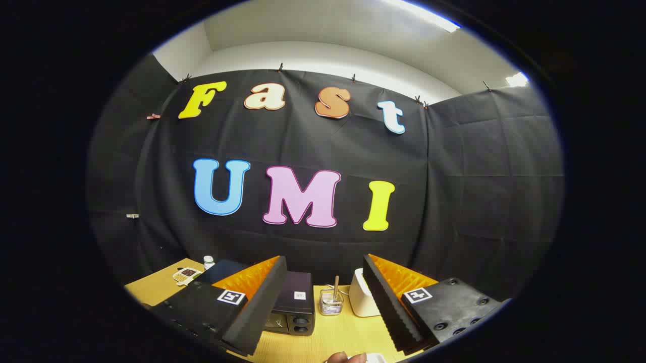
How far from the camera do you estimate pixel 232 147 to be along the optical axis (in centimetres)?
75.1

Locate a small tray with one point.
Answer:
[186, 275]

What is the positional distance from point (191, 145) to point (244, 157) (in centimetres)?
38.7

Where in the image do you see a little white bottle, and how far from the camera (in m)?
[209, 261], 0.445 m

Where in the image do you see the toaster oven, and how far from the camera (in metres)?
[295,308], 0.279 metres

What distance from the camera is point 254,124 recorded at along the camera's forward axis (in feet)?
2.581

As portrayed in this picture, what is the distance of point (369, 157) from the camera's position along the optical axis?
3.000 feet

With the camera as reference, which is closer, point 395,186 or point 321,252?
point 321,252

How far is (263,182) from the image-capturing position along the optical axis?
774 mm

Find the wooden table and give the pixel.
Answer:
(333,332)

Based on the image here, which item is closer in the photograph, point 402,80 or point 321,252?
point 321,252

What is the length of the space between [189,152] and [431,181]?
157.1 centimetres

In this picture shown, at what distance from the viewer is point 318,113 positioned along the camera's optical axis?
2.885 feet

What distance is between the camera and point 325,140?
0.866 metres

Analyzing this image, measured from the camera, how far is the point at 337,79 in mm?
932

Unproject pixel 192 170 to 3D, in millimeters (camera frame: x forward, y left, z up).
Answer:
(685, 748, 115)

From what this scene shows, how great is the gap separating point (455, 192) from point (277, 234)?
1.115 meters

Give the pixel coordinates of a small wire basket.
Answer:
[330,303]

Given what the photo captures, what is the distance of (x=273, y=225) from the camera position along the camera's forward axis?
0.764 metres

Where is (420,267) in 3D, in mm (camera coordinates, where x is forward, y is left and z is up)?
(894, -645, -639)

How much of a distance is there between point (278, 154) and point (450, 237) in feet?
3.897

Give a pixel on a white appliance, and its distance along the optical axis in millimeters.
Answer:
[360, 298], 424 millimeters

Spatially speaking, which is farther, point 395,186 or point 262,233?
point 395,186
